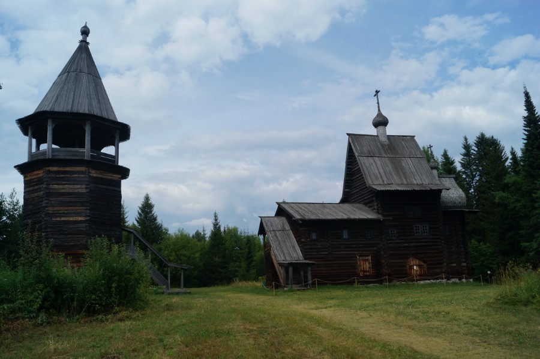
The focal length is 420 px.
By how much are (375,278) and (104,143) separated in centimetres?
2200

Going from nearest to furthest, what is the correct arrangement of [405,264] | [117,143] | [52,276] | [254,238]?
[52,276] → [117,143] → [405,264] → [254,238]

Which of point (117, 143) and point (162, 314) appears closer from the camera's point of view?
point (162, 314)

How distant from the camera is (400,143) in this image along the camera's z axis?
37625 mm

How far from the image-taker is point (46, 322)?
39.9 feet

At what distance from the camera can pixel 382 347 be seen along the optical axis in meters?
9.95

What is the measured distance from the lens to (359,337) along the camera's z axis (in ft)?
36.0

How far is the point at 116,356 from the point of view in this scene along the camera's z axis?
28.7 ft

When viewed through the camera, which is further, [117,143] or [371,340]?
[117,143]

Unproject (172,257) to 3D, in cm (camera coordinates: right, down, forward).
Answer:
(-1405, 1119, 6019)

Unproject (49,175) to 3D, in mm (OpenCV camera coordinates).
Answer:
(-12428, -220, 23547)

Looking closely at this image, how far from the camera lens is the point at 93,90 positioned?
1042 inches

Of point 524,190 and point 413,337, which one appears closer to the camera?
point 413,337

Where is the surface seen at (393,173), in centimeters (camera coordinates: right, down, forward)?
(1003, -46, 3397)

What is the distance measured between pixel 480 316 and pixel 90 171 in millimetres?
20891

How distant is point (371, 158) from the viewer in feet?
115

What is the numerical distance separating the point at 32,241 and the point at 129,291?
492 inches

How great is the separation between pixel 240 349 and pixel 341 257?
21941 mm

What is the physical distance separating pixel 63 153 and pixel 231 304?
13.7 metres

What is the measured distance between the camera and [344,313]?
625 inches

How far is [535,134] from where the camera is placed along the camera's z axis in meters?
33.0

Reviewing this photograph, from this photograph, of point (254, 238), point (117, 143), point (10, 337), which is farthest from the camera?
point (254, 238)

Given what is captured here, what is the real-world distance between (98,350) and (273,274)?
77.8ft
